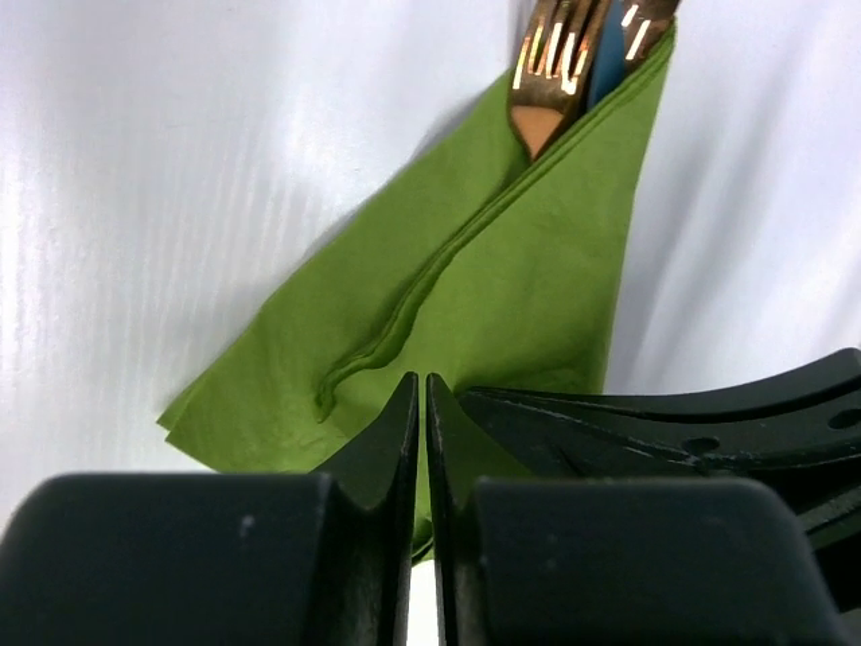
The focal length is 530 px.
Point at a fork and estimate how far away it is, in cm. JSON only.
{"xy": [563, 34], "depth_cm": 14.8}
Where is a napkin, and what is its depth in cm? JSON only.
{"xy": [476, 272], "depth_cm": 17.2}
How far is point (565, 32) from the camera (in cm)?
14.8
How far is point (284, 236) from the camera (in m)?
0.152
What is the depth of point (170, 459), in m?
0.161
